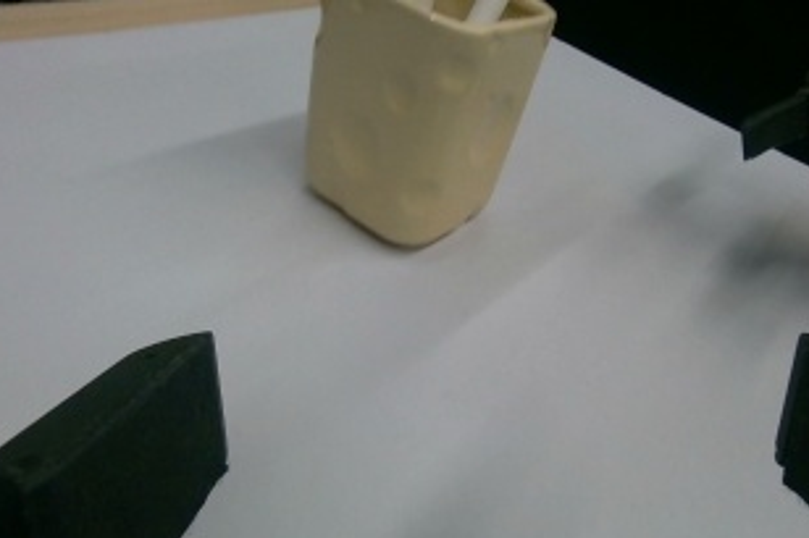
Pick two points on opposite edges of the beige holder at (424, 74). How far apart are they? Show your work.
Actual size ≈ 9.7 cm
Edge pixels: (308, 123), (516, 123)
Size in the image = 516 - 308 = 208 px
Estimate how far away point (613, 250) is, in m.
0.333
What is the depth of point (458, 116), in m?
0.230
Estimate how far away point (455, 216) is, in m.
0.286
